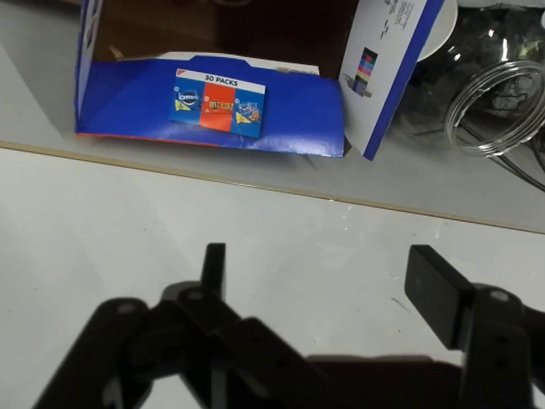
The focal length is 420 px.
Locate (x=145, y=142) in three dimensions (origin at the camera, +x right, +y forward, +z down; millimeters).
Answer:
(-119, 384, -59)

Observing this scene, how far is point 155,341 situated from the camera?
0.108m

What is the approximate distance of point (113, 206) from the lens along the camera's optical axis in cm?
31.6

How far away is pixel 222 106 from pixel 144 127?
71 mm

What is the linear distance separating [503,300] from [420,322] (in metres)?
0.256

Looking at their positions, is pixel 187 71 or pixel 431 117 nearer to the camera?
pixel 187 71

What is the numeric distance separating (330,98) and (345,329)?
210mm

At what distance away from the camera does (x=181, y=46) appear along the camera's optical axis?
0.523 meters

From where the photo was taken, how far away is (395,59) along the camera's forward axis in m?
0.353

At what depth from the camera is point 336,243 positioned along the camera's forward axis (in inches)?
15.39

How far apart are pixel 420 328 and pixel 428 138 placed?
366 mm

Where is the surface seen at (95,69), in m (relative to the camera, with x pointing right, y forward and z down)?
(-0.157, 0.357, -0.119)

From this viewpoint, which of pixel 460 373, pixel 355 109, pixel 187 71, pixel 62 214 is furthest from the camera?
pixel 355 109

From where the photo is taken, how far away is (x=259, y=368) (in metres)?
0.084

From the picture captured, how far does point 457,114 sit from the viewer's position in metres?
0.504

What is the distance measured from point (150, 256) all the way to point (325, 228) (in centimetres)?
17.3

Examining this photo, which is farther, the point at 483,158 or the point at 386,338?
the point at 483,158

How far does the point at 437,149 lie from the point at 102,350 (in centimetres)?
62.0

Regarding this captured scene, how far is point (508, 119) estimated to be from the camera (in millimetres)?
610

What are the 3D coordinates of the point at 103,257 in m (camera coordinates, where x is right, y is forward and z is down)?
(-0.118, 0.281, 0.037)

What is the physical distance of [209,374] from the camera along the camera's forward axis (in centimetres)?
10.2

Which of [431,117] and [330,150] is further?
[431,117]

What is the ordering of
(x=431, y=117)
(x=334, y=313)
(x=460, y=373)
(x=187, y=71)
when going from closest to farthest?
(x=460, y=373)
(x=334, y=313)
(x=187, y=71)
(x=431, y=117)
